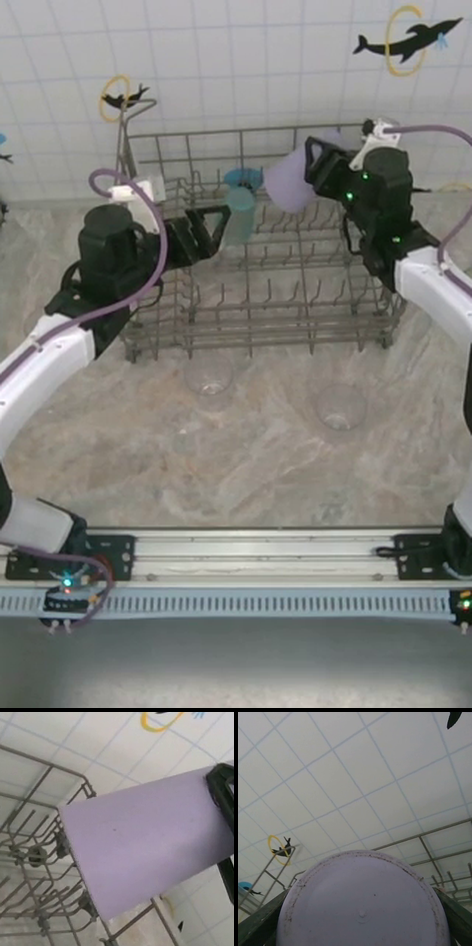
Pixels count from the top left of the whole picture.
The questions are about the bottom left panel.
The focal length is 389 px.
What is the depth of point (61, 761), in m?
0.526
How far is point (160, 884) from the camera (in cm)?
25.1
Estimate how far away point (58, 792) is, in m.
0.569
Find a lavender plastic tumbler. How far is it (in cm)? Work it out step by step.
Pixel: (161, 842)
Edge pixels: (78, 865), (221, 814)
Span in pixels = √((221 - 78)² + (865 - 814)²) = 152 px
Physical span ≈ 9.5 cm
Distance = focal length × physical span / span in pixels = 389 × 9.5 / 152 = 24.3 cm
